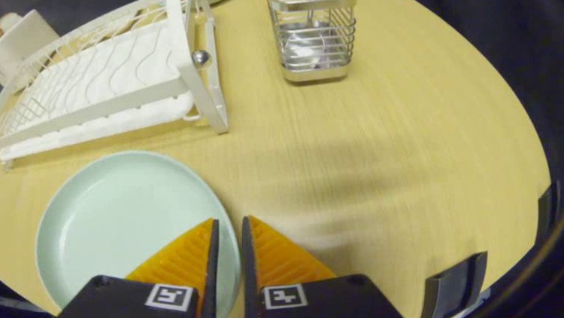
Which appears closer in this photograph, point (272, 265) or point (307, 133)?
point (272, 265)

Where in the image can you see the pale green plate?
[113,221]

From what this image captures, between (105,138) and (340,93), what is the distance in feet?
0.898

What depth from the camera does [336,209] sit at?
183mm

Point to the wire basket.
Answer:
(311,28)

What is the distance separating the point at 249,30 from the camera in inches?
12.09

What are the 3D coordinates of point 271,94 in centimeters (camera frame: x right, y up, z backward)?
(-0.9, 7.7, -24.6)

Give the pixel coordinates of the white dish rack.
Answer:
[106,74]

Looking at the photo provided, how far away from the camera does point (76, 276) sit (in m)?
0.138

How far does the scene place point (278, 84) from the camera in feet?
0.826

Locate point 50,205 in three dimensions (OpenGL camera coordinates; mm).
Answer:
(-219, -67, -152)

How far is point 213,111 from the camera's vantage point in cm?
19.3

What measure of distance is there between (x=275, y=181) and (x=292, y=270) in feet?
0.361

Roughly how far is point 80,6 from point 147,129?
0.731 metres

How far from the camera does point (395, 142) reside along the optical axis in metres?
0.207

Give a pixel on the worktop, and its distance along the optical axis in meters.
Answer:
[384,150], 0.204 meters

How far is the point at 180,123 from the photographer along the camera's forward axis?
0.234m

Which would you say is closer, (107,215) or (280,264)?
(280,264)

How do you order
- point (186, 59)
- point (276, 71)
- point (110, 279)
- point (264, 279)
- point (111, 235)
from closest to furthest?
1. point (110, 279)
2. point (264, 279)
3. point (186, 59)
4. point (111, 235)
5. point (276, 71)

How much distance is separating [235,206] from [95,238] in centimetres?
14.0

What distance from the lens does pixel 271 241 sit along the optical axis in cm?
11.9
